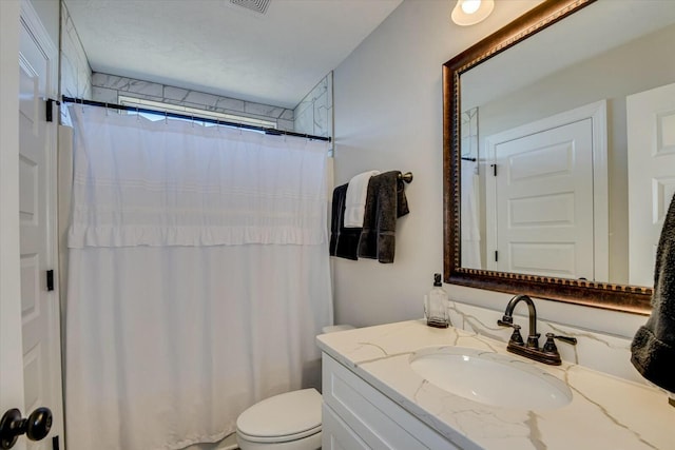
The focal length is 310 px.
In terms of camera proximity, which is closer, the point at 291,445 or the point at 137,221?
the point at 291,445

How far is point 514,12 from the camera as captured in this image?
3.55ft

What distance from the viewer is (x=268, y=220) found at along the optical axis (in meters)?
1.96

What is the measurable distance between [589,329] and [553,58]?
0.82 metres

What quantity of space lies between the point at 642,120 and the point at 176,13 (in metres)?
2.06

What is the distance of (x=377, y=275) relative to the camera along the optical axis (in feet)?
5.79

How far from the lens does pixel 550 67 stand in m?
0.98

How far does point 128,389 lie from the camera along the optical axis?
160cm

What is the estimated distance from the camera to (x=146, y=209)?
1663 mm

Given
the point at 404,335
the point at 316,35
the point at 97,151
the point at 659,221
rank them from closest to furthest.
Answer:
1. the point at 659,221
2. the point at 404,335
3. the point at 97,151
4. the point at 316,35

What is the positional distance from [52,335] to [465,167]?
1.98 metres

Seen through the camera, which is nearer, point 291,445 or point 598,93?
point 598,93

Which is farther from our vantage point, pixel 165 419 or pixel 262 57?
pixel 262 57

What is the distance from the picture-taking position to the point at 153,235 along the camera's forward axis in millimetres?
1672

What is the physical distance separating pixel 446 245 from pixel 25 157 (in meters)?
1.69

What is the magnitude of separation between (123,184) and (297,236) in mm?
999

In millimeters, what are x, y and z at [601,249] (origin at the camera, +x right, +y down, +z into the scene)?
(723, 66, 843)

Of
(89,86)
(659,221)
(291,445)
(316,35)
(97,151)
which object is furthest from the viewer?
(89,86)

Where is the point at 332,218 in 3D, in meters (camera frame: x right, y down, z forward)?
(-0.03, -0.04, 2.06)

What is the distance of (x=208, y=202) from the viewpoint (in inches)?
71.1

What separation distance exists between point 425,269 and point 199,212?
50.7 inches

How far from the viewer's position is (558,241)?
3.10 feet

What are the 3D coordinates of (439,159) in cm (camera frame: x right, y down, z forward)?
(45, -29, 136)
